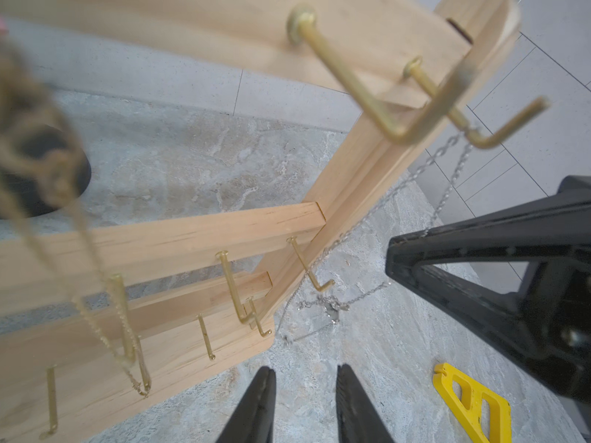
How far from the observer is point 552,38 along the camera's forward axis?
433 mm

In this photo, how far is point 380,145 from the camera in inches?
4.30

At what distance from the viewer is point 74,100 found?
336 mm

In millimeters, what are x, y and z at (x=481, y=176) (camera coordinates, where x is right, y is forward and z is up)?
(412, 533, 92)

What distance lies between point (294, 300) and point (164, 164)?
0.24m

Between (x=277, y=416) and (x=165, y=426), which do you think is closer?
(x=165, y=426)

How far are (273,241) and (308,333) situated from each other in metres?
0.20

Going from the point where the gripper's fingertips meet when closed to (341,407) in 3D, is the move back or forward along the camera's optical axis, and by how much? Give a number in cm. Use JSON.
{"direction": "back", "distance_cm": 1.9}

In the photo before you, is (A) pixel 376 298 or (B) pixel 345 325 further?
(A) pixel 376 298

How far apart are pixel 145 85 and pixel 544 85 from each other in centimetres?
68.4

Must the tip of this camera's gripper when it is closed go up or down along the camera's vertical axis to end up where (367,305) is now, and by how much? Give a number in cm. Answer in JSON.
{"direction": "down", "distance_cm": 6.0}

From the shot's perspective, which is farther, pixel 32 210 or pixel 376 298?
pixel 376 298

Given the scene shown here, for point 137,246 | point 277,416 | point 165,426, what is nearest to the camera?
point 137,246

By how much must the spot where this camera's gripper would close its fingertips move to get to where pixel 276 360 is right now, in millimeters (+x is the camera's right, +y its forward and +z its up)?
(-25, 167, -85)

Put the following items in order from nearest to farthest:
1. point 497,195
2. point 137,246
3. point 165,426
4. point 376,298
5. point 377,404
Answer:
point 137,246 < point 165,426 < point 377,404 < point 376,298 < point 497,195

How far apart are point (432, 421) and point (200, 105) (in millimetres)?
552

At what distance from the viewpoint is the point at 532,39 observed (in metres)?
0.46

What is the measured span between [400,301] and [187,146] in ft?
1.27

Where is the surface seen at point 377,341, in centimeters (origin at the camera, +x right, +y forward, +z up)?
(11.1, 32.2, -15.2)

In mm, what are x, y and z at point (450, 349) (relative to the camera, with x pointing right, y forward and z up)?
(240, 364, -187)

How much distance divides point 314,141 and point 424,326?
37.1 centimetres

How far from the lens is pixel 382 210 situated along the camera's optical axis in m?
0.48

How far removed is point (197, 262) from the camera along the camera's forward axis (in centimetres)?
11.2

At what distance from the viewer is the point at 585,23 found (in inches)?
15.77

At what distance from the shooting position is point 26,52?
311 mm

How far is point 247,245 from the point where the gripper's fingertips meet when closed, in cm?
5.8

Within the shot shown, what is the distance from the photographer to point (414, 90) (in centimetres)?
7.9
